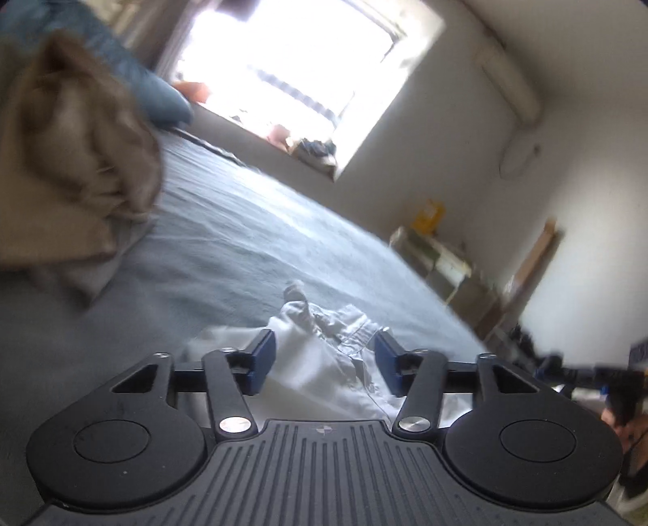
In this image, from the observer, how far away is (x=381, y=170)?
2.114 meters

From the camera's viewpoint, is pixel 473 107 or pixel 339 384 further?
pixel 473 107

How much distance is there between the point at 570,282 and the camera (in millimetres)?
1475

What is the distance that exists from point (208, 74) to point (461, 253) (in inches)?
99.91

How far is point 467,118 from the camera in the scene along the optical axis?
6.786 feet

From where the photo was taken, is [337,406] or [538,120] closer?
[337,406]

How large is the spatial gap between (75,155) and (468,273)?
188.0cm

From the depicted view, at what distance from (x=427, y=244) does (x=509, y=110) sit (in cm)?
154.9

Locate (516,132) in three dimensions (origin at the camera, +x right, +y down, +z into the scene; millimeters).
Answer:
(1769, -1247, 2213)

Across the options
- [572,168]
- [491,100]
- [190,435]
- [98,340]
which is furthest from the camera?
[491,100]

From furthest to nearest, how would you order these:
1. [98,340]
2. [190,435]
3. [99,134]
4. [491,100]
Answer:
[491,100] > [99,134] > [98,340] > [190,435]

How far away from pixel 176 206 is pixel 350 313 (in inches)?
13.87

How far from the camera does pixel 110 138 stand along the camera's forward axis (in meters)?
0.255

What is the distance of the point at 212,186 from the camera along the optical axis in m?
0.666

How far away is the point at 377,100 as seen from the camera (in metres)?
2.085

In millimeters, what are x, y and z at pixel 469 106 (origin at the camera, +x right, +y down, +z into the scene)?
(1168, -1304, 2020)

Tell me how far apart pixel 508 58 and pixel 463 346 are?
8.060 ft

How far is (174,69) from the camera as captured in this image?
1.467 meters

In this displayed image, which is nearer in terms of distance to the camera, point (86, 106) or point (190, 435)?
point (190, 435)

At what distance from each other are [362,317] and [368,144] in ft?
5.903

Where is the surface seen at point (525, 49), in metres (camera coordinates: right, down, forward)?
(1.679, -1.823, 1.626)

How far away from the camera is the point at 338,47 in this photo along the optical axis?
2205 millimetres

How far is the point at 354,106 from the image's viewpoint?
2450mm
